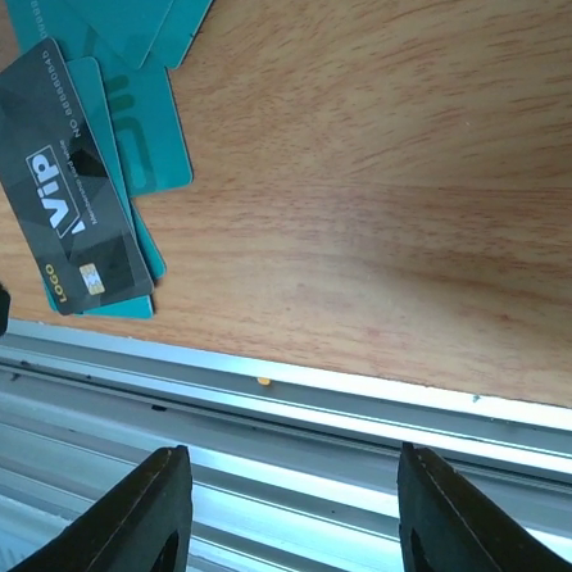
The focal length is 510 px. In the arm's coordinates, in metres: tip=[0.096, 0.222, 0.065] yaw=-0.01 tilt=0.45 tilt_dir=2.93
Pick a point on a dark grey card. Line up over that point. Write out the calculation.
Dark grey card: at (26, 113)
Going straight down, the gripper lands at: (383, 348)
Offset right in the image ≈ -0.128 m
Offset up in the image ≈ 0.063 m
Image right, in the arm's axes = (cos(yaw), sin(yaw)) = (cos(-0.01), sin(-0.01)) = (1.000, -0.010)
Image up, in the arm's axes = (-sin(yaw), cos(yaw)) = (0.010, 1.000)
Move = offset right × image right + offset up × image up = -0.128 × (1.000, -0.010) + 0.063 × (0.010, 1.000) = (-0.127, 0.064) m
Goal = tip + move = (0.096, 0.222) + (-0.127, 0.064) = (-0.031, 0.286) m
Length of the move = √((-0.127)² + 0.064²) = 0.142 m
Lined up before moving (within 0.02 m)? 0.142 ≥ 0.02, so no
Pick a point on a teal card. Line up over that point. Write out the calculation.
Teal card: at (139, 95)
Going straight down, the gripper lands at: (383, 348)
Offset right in the image ≈ -0.079 m
Offset up in the image ≈ 0.068 m
Image right, in the arm's axes = (cos(yaw), sin(yaw)) = (cos(-0.01), sin(-0.01)) = (1.000, -0.010)
Image up, in the arm's axes = (-sin(yaw), cos(yaw)) = (0.010, 1.000)
Move = offset right × image right + offset up × image up = -0.079 × (1.000, -0.010) + 0.068 × (0.010, 1.000) = (-0.078, 0.069) m
Goal = tip + move = (0.096, 0.222) + (-0.078, 0.069) = (0.018, 0.291) m
Length of the move = √((-0.078)² + 0.069²) = 0.104 m
Lined up before moving (within 0.02 m)? 0.104 ≥ 0.02, so no
